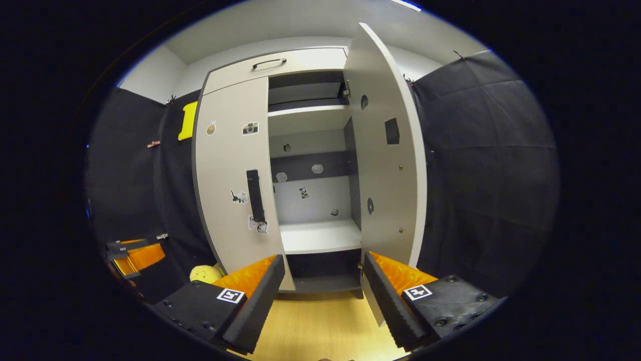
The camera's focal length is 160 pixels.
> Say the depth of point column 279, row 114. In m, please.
0.437
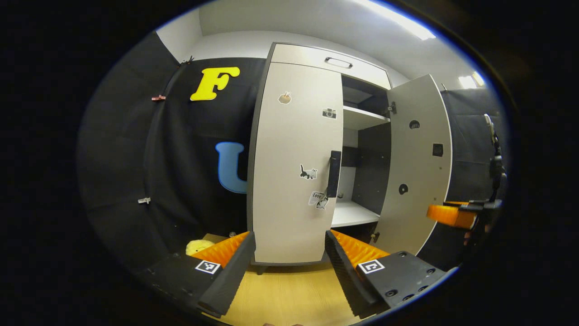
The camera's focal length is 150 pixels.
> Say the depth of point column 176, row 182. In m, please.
0.676
